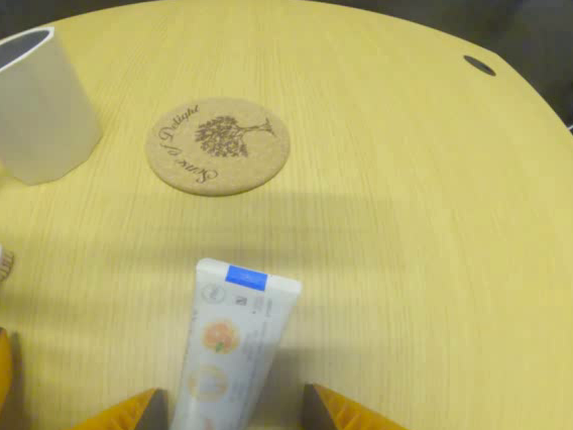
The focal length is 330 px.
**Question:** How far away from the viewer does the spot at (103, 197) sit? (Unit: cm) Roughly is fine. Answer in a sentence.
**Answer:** The distance between the lens and the spot at (103, 197) is 17 centimeters.

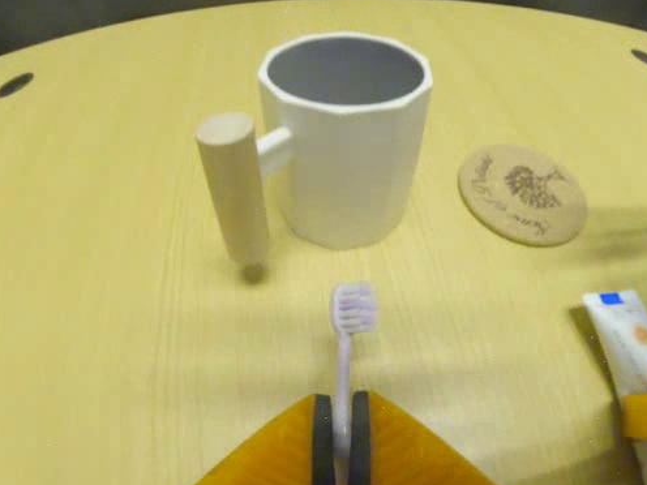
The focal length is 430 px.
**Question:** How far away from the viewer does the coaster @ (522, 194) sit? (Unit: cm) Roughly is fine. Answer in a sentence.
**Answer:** The distance between the lens and the coaster @ (522, 194) is 26 centimeters.

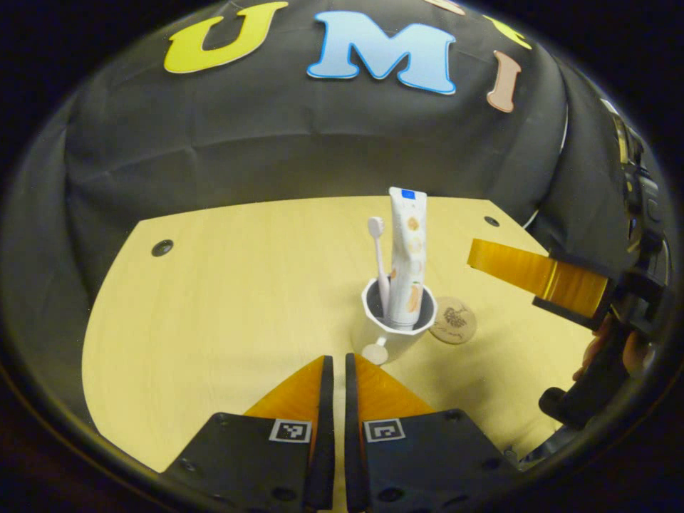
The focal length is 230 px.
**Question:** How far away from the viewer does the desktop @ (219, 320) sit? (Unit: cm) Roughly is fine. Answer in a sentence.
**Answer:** The distance between the lens and the desktop @ (219, 320) is 29 centimeters.

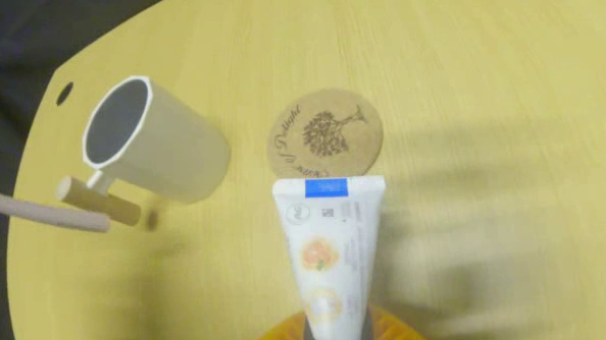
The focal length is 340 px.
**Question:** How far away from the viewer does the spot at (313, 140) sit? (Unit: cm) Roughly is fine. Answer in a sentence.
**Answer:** The distance between the lens and the spot at (313, 140) is 25 centimeters.

